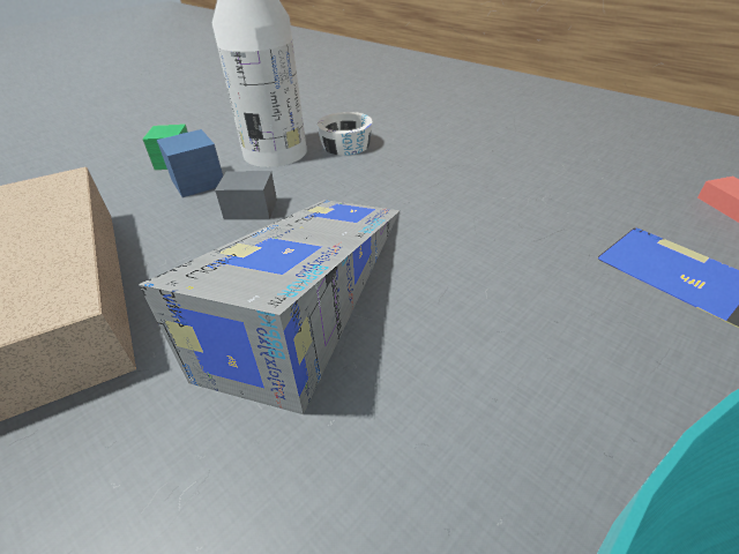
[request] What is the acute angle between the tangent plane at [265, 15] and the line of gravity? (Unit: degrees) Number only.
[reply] 29
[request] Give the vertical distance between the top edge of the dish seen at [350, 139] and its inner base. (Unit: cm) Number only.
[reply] 1.8
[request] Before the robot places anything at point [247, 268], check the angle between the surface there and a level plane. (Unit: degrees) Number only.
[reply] 20
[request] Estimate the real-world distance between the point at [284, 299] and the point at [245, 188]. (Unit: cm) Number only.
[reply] 17.5
